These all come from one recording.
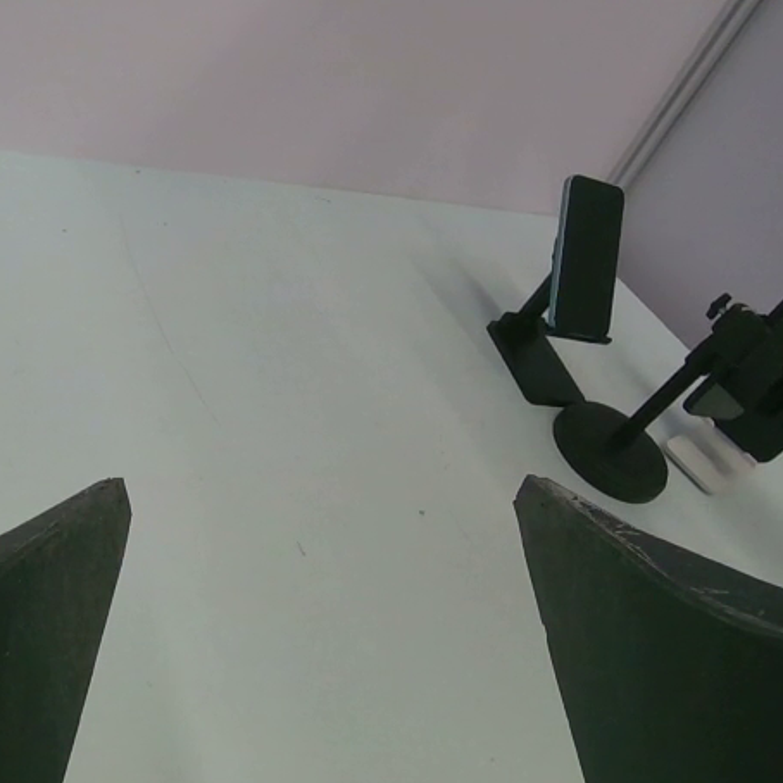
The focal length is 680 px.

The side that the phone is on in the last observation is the right.
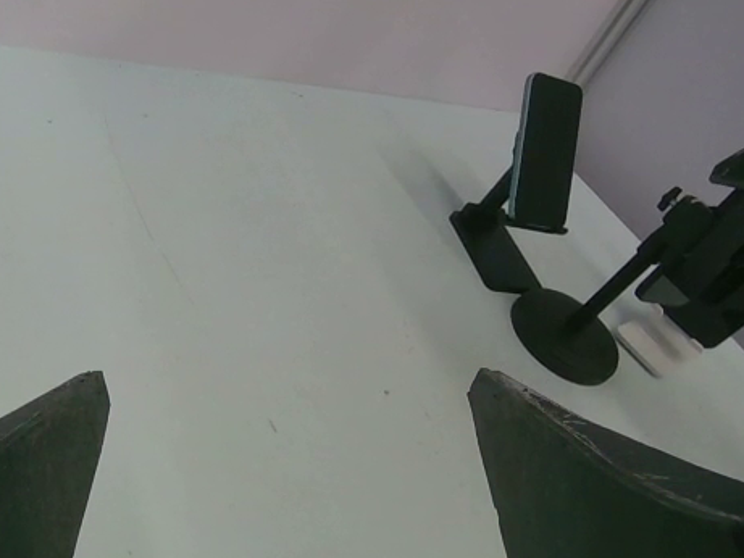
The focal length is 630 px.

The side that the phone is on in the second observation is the right.
